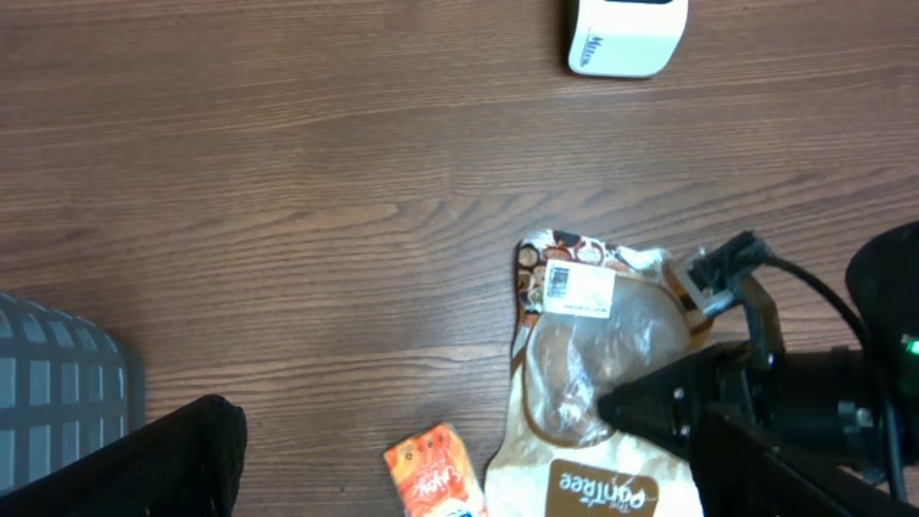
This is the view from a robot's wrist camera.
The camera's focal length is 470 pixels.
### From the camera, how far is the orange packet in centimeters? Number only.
32.0

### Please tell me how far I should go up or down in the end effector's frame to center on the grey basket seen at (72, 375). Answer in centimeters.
down by 10.1

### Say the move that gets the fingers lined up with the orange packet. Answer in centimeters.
left by 2.0; down by 20.0

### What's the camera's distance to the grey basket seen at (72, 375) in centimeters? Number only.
26.0

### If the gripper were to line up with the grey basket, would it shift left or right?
left

